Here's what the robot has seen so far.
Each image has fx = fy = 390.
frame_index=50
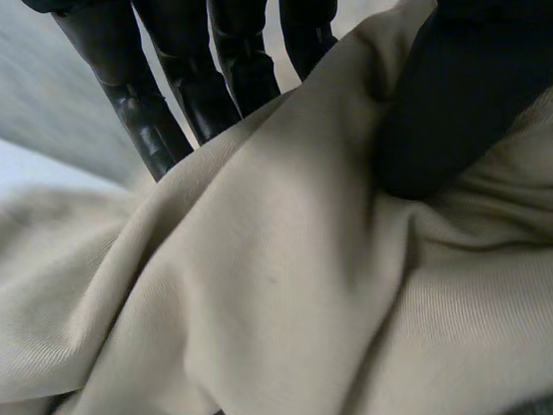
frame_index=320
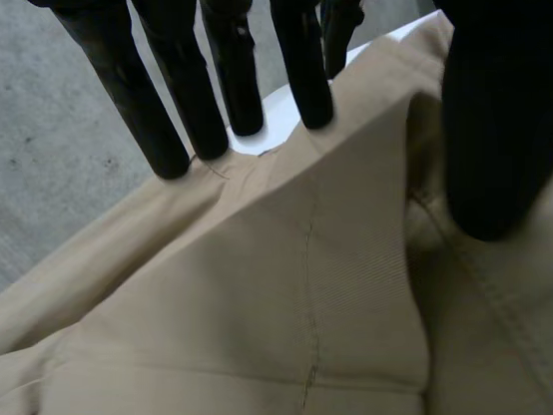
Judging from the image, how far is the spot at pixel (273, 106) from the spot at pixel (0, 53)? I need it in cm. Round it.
42 cm
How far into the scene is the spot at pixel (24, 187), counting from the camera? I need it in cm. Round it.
59 cm
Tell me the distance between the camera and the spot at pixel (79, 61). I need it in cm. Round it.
66 cm
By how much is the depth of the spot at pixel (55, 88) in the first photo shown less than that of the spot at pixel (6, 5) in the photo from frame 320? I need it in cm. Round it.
10 cm
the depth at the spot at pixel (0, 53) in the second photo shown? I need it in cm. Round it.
59 cm
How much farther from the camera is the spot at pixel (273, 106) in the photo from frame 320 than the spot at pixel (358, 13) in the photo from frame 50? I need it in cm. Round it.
24 cm
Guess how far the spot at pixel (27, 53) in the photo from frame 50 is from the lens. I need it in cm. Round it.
48 cm
